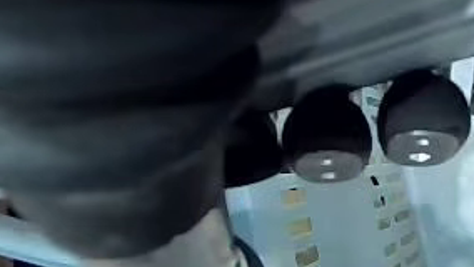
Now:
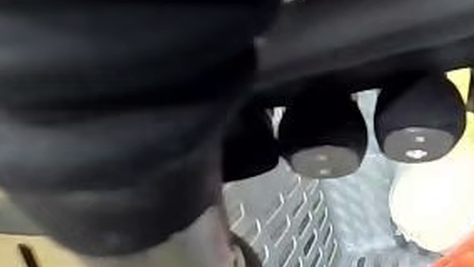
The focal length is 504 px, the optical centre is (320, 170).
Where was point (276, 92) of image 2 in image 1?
on the gripper
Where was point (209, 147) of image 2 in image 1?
on the gripper
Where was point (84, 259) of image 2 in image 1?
on the gripper
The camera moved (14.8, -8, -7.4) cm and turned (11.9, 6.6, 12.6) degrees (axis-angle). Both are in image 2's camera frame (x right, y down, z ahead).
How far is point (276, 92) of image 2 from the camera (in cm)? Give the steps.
In image 1: it moves with the camera, so can't triangulate
Estimated depth ≈ 10.0 cm
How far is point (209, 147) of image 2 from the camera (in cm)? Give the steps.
In image 1: it moves with the camera, so can't triangulate
Estimated depth ≈ 6.3 cm
